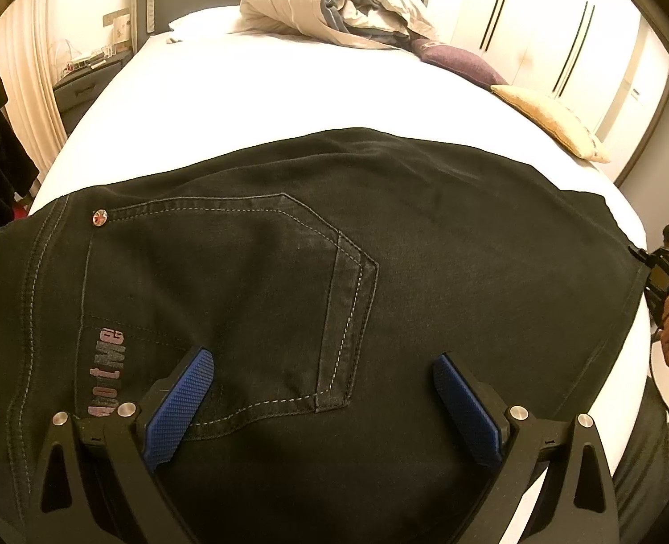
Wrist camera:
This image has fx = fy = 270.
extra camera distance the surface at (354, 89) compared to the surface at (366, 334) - 0.30 meters
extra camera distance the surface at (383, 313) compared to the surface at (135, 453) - 0.09 meters
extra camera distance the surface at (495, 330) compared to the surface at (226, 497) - 0.06 meters
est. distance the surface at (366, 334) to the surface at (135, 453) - 0.11 meters
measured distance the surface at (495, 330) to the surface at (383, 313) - 0.07 meters
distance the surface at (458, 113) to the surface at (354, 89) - 0.23 meters
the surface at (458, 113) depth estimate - 0.48 meters
